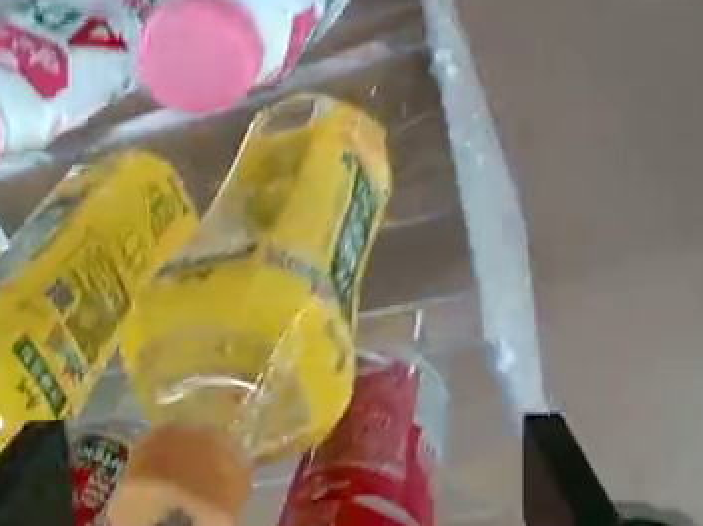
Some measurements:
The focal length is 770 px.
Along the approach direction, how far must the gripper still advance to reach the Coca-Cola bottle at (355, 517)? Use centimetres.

6.4 cm from the fingertips.

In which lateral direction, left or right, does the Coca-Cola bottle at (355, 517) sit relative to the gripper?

Right!

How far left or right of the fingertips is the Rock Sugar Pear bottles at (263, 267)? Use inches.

From here, 0.6 in to the left.

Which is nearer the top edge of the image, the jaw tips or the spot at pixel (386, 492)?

The jaw tips are nearer the top of the image than the spot at pixel (386, 492).

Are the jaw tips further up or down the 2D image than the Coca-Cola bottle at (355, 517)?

The jaw tips are further up in the 2D image.

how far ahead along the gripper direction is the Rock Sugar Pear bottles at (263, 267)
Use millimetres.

About 62 mm along the axis.

